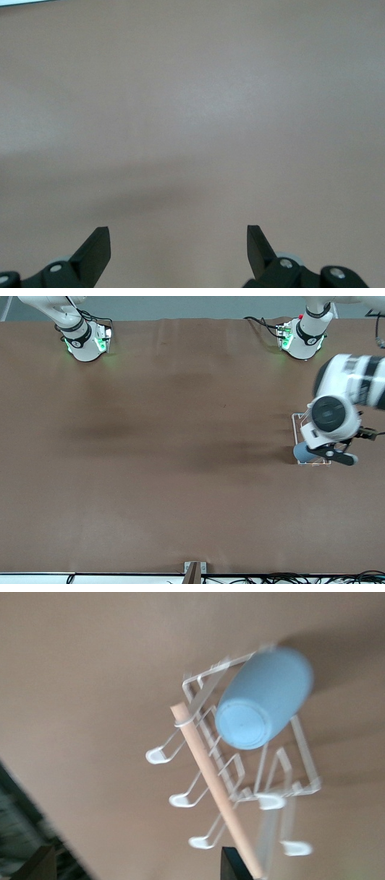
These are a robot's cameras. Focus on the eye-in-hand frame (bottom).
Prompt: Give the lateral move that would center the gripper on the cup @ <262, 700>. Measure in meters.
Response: Right by 0.100 meters.

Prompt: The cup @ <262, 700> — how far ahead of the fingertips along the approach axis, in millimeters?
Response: 80 millimeters.

